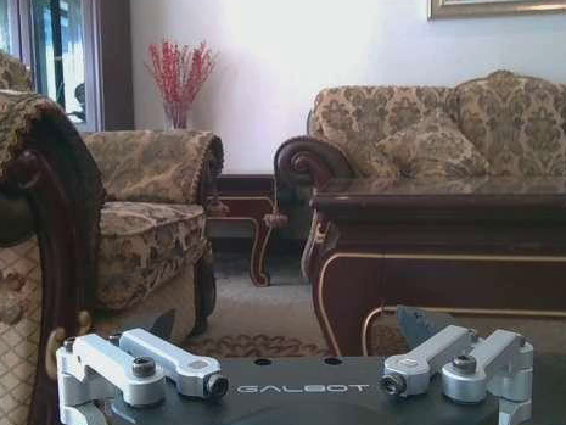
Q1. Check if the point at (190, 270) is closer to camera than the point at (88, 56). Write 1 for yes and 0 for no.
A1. 1

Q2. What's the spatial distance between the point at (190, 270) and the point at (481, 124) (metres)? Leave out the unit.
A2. 1.71

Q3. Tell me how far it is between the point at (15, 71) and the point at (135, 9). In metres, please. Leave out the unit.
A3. 1.56

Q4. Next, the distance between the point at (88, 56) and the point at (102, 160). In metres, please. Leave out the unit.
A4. 1.35

